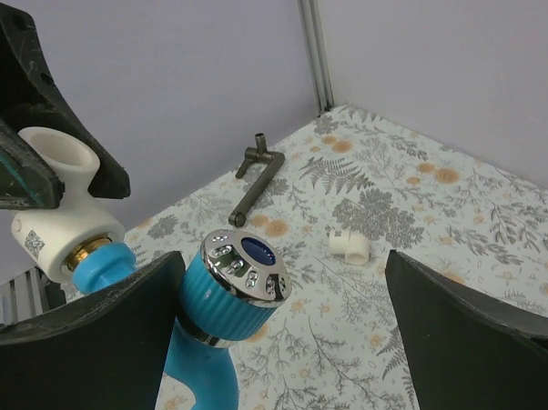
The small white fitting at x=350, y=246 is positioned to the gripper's right.
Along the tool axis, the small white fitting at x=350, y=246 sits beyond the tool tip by 21 centimetres.
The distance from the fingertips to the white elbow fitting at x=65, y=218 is 9 centimetres.
